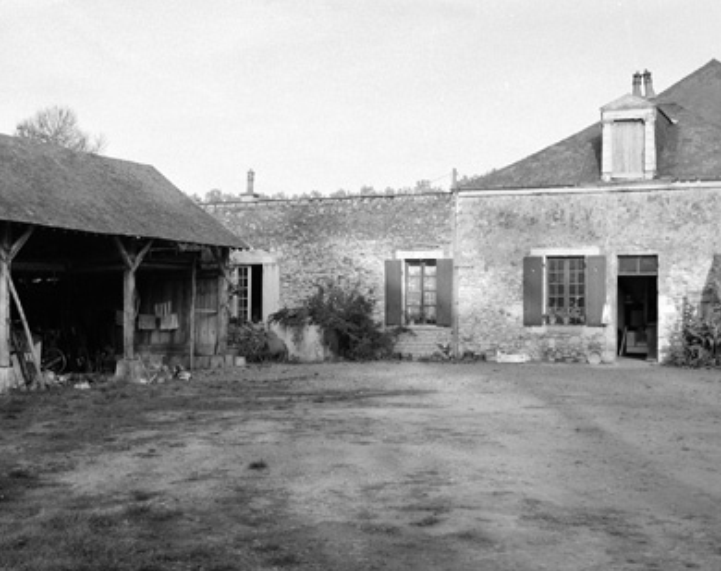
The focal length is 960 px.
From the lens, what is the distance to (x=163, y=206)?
17718mm

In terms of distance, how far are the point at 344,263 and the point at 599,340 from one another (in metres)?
5.76

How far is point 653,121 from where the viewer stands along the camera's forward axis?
21.2 metres

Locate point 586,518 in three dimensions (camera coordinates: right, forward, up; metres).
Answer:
(1.36, 6.09, -1.41)

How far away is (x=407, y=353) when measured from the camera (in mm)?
21758

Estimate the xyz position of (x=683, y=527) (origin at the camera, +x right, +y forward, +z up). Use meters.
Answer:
(1.87, 5.92, -1.41)

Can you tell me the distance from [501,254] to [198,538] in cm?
1710

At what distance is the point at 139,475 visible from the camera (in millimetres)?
7144

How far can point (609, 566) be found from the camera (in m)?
5.06

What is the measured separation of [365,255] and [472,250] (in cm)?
240

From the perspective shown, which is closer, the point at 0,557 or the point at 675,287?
the point at 0,557

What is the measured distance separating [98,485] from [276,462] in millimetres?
1563

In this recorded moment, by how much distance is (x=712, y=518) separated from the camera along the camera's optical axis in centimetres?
618

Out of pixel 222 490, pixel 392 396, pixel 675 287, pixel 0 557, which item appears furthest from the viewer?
pixel 675 287

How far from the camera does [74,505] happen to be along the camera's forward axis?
19.9ft

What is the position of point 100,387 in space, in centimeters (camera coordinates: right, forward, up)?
(-387, 1405, -152)

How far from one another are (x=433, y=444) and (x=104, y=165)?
36.3 feet

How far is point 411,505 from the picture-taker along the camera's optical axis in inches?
248

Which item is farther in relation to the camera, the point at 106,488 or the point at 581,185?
the point at 581,185

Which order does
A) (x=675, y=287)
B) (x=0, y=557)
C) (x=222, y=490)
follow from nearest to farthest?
(x=0, y=557)
(x=222, y=490)
(x=675, y=287)

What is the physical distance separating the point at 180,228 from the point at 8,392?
496cm

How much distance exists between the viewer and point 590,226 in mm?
21376

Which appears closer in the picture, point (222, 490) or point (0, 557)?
point (0, 557)
